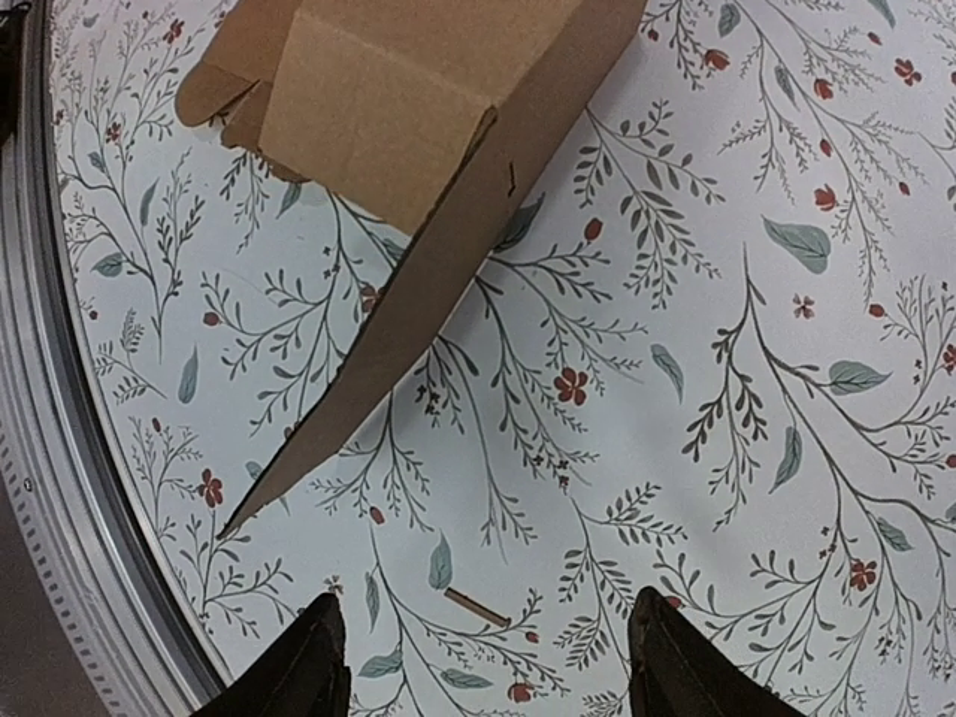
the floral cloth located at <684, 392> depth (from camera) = 18.8 cm
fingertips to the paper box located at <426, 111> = 10.9 cm
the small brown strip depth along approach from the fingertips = 7.5 cm
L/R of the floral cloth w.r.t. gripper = right
